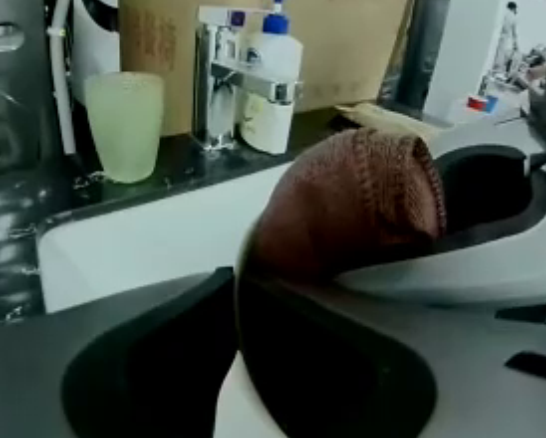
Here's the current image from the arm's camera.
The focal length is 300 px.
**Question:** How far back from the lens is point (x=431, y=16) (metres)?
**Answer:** Approximately 1.396 m

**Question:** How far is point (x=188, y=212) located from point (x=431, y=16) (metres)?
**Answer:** Approximately 1.873 m

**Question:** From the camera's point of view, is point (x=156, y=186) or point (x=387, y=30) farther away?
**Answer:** Point (x=387, y=30)

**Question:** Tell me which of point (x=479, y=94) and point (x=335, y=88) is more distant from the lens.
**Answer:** Point (x=479, y=94)

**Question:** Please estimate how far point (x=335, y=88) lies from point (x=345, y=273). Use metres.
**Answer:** Approximately 0.581 m

